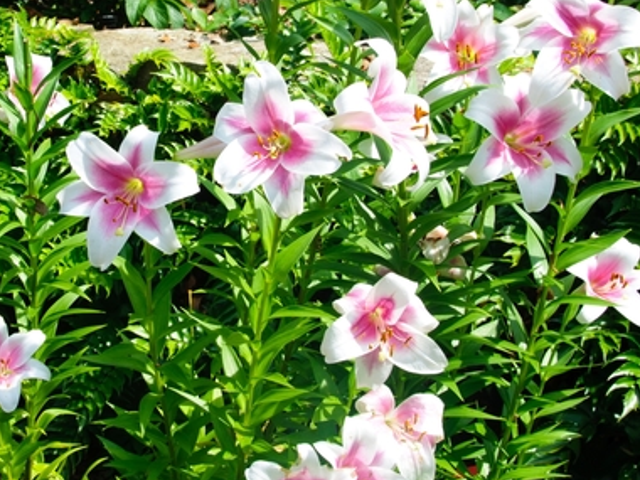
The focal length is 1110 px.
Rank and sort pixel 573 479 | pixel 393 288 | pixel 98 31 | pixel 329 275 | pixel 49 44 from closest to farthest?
1. pixel 393 288
2. pixel 329 275
3. pixel 573 479
4. pixel 49 44
5. pixel 98 31

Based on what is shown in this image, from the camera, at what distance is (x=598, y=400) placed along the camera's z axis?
11.1ft

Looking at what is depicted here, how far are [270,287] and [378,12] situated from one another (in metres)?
0.59

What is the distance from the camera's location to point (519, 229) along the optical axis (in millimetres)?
3250

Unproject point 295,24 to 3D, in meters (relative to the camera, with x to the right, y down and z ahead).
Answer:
(-0.09, -0.77, 3.95)

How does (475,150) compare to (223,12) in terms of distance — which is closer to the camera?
(475,150)

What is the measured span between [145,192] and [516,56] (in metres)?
0.77

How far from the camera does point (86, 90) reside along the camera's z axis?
3940mm

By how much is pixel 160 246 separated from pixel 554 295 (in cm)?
101

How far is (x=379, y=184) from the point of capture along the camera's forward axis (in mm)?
1881

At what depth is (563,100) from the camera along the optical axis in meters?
1.91

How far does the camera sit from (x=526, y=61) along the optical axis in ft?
8.15

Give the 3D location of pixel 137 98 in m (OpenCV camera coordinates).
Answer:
(-0.67, -0.52, 4.04)

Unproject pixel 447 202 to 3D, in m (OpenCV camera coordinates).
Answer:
(0.26, -0.08, 2.28)

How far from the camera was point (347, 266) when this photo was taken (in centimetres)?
220

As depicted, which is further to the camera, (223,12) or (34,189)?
(223,12)

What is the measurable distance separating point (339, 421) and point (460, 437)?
127 cm

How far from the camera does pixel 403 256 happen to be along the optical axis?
86.9 inches

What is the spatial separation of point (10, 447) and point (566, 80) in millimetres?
1662

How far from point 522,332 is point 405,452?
452mm

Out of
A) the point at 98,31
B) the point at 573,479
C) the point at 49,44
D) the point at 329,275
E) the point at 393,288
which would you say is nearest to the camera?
the point at 393,288

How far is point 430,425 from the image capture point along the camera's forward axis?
2.02 metres
